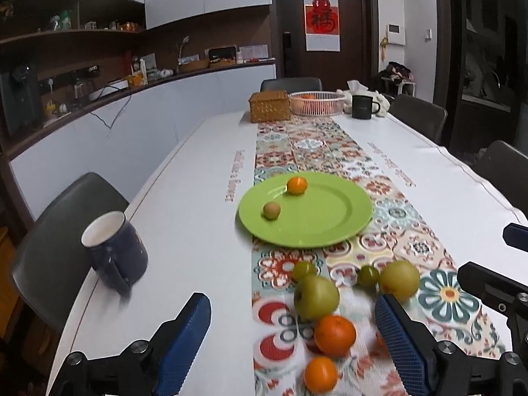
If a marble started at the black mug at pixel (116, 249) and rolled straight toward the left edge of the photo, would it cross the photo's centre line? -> no
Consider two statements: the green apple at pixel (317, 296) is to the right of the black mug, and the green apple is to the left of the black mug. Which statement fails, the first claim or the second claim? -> the second claim
